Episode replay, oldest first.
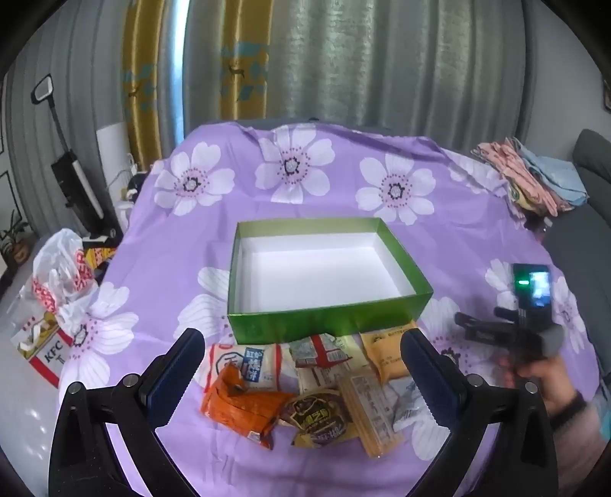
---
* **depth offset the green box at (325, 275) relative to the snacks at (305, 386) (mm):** 165
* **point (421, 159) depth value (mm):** 573
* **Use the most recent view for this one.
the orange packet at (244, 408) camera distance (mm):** 191
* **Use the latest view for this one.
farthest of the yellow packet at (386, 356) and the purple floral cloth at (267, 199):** purple floral cloth
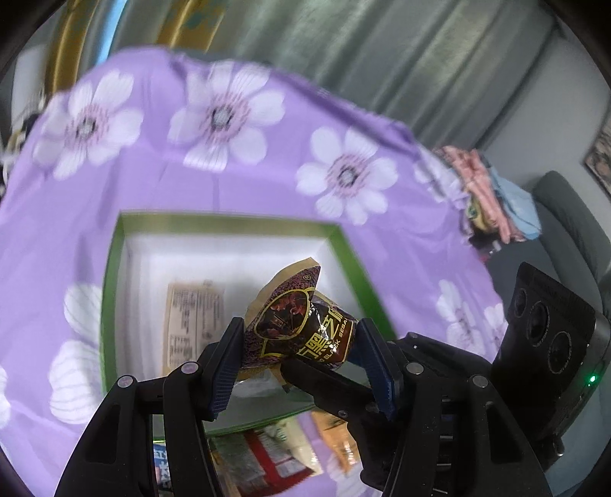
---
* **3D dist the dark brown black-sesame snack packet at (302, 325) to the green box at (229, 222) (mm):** 180
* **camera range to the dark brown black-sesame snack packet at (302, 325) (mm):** 100
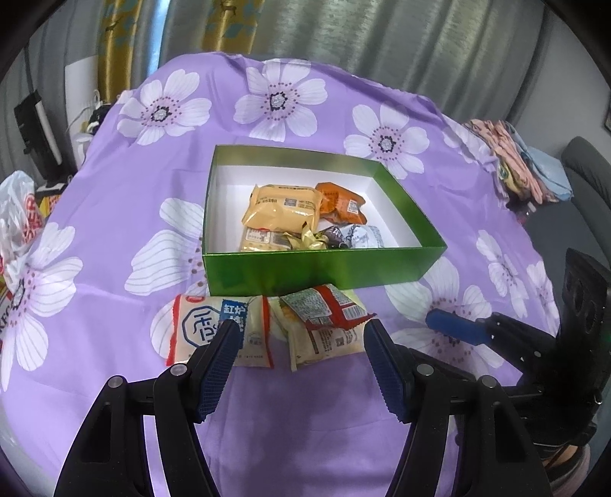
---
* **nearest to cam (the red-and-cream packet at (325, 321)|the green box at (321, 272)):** red-and-cream packet
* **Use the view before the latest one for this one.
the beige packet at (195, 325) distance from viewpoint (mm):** 202
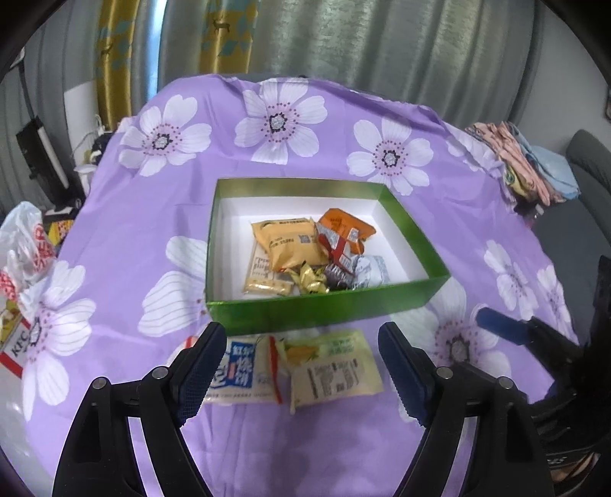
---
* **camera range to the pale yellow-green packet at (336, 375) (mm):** 202
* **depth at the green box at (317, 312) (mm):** 222
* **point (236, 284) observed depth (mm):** 274
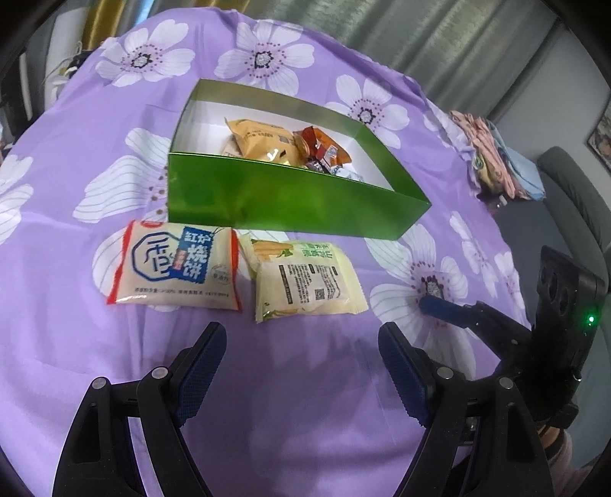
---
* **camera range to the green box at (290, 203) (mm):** 186
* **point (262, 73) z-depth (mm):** 406
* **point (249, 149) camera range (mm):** 200
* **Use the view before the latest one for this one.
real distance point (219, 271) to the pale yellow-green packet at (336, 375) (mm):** 167
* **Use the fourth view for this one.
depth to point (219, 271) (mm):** 255
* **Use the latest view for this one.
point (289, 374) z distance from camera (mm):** 141
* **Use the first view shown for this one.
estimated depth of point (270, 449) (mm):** 190
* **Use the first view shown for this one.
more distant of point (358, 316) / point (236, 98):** point (236, 98)
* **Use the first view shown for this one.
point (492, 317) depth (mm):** 333
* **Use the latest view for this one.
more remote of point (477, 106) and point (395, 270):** point (477, 106)
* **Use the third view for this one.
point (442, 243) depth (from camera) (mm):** 255
